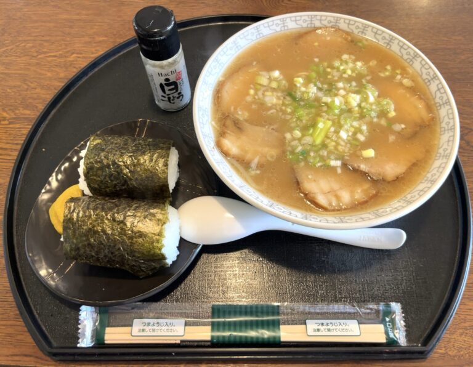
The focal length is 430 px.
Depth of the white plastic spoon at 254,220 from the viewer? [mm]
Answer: That's 321mm.
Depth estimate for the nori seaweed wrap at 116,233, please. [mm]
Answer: Its depth is about 316mm.
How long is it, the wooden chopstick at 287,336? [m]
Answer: 0.194m or so.
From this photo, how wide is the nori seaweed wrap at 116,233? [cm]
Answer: 5.1cm or so.
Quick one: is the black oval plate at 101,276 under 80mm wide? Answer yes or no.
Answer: no
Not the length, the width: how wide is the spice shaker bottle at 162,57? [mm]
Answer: My estimate is 32mm.
